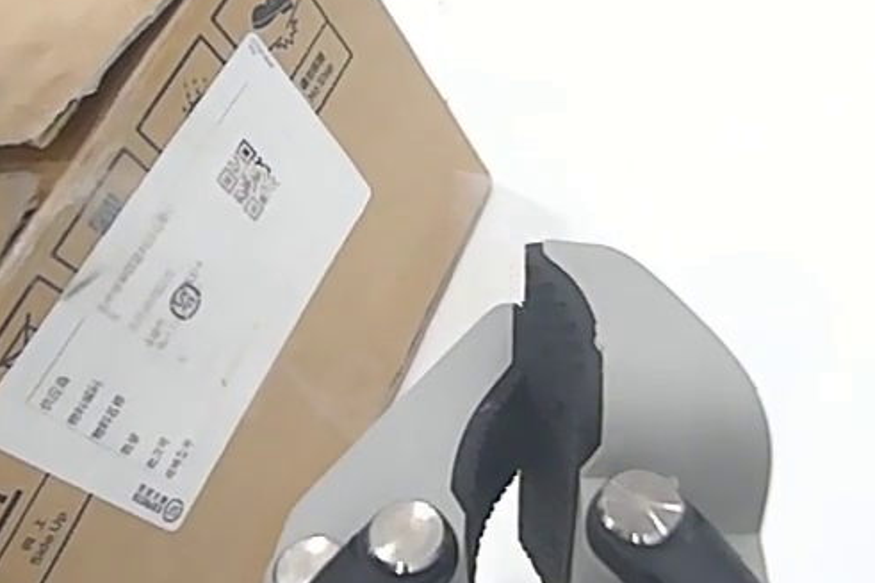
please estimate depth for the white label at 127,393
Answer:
Approx. 22.5 cm
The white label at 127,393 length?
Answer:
Approx. 12.4 cm
